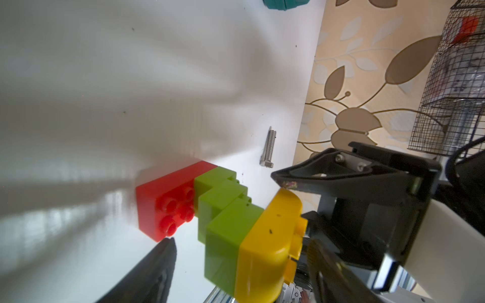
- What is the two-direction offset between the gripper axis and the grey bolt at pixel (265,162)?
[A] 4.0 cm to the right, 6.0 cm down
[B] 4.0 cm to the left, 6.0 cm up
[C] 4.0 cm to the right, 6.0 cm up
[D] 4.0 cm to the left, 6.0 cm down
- [A]
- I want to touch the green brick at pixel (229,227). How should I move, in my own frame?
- 0.6 cm to the left, 2.0 cm up, 0.5 cm back
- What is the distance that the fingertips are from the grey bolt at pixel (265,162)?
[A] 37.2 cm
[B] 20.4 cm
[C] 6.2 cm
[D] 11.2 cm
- [B]
